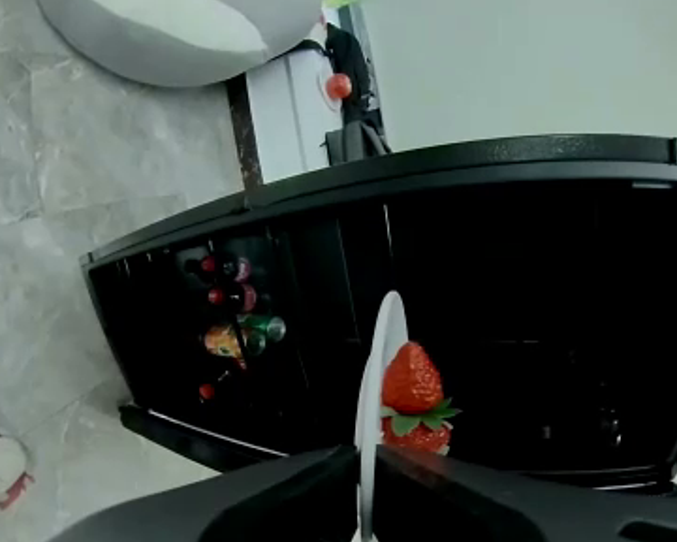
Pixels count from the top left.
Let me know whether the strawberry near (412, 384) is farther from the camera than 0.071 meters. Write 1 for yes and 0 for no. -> 1
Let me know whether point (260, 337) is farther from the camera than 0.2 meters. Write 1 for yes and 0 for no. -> 1
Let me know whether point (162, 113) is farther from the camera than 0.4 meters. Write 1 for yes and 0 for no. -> 1
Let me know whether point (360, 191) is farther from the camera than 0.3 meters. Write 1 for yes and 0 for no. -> 0
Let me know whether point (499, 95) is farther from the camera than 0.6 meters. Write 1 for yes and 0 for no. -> 1
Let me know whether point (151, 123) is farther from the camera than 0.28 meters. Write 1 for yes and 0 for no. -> 1
